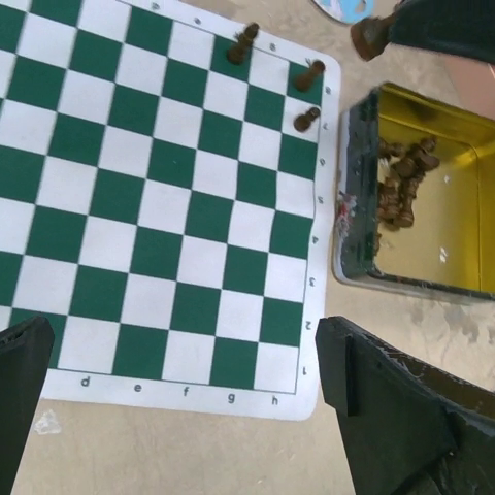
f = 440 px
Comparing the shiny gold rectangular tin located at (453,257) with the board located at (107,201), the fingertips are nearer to the board.
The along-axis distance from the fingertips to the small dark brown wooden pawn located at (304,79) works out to 29.9 cm.
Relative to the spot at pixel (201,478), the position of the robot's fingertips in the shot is higher.
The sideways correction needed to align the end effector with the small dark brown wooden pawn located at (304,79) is 9.0 cm right.
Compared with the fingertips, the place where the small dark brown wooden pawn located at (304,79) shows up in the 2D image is higher.
